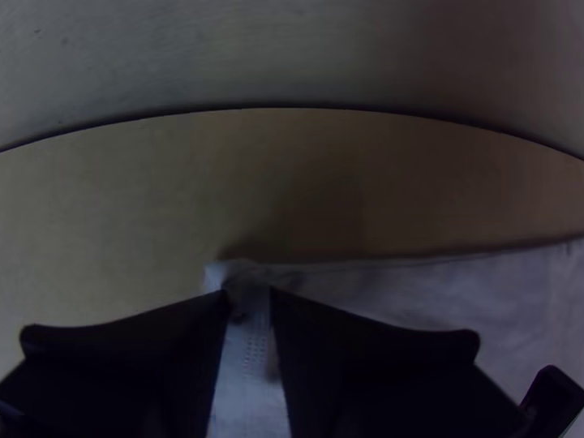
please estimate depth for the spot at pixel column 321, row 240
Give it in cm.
Roughly 12.8 cm from the viewpoint.
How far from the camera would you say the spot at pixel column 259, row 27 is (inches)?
Close to 4.4 in.
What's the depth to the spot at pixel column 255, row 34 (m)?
Looks like 0.115 m.
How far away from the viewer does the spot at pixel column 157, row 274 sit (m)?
I'd say 0.118 m.
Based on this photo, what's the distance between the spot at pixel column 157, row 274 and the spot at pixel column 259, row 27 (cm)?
Around 12.8 cm, point to point.
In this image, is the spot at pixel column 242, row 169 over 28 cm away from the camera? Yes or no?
no
